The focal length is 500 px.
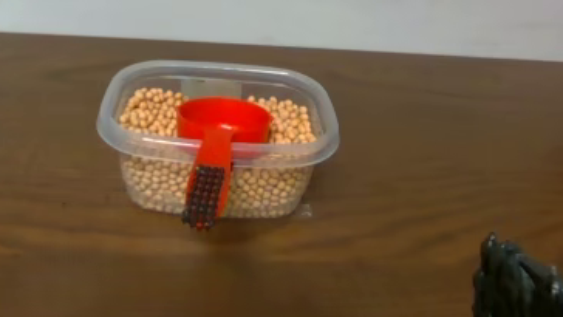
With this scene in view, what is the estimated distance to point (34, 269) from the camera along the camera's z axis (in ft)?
0.963

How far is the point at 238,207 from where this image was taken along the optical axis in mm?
342

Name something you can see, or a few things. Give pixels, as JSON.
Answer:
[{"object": "red scoop", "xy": [221, 124]}]

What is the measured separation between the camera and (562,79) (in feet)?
2.113

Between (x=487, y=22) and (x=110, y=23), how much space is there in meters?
0.466

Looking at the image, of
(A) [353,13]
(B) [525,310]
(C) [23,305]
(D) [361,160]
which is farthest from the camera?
(A) [353,13]

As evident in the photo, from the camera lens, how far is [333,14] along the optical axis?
61.2 centimetres

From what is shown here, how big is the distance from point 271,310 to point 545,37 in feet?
1.846

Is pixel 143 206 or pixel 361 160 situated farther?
pixel 361 160

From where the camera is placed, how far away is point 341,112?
504 millimetres

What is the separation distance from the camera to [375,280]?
0.329 meters

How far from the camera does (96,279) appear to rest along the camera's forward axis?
29.6cm

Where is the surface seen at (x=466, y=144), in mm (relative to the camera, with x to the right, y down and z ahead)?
(166, -14, 481)

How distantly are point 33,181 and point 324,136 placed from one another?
216 millimetres

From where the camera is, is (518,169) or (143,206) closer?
(143,206)

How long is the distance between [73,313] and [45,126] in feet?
0.667

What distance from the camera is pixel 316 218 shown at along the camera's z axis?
0.370m

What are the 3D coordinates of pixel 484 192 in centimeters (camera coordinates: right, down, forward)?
(15.8, 2.6, 42.2)
